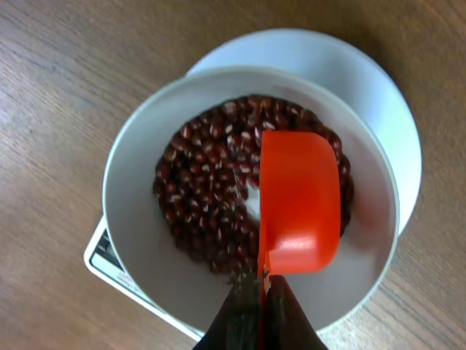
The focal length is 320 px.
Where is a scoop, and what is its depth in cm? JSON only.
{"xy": [300, 184], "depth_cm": 10.6}
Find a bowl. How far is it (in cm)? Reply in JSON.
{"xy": [177, 281], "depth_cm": 14.9}
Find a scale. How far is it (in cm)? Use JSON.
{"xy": [300, 52], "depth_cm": 14.9}
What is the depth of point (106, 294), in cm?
25.0
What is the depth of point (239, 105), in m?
0.147
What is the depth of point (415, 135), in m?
0.155
